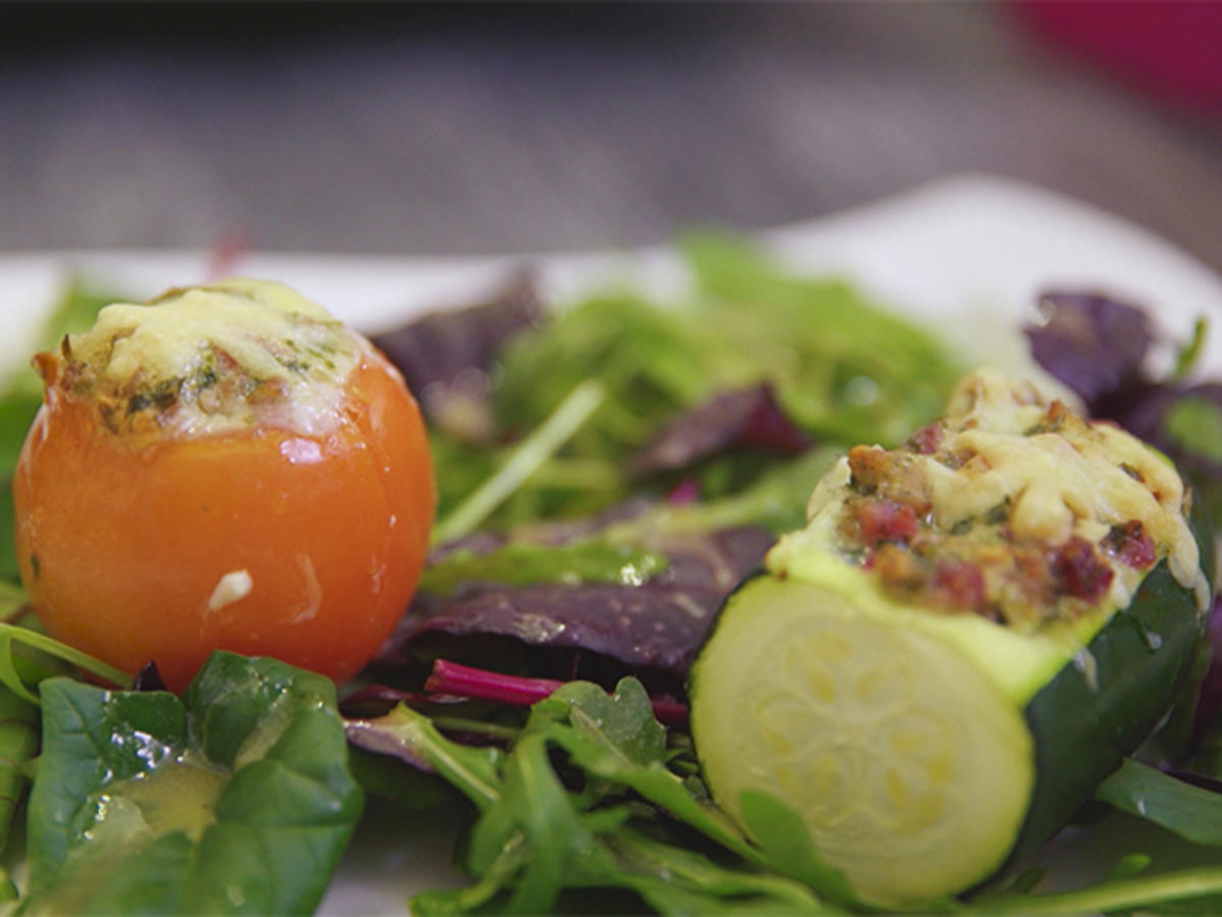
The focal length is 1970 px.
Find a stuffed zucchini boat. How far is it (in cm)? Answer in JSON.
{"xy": [957, 640], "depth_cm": 24.3}
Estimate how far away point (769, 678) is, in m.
0.256
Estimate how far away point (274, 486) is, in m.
0.283
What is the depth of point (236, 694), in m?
0.276
